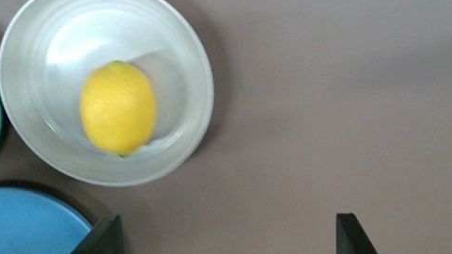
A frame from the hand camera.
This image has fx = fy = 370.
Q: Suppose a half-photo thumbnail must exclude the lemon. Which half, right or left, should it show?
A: right
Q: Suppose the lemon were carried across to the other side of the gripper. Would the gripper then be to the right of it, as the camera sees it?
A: no
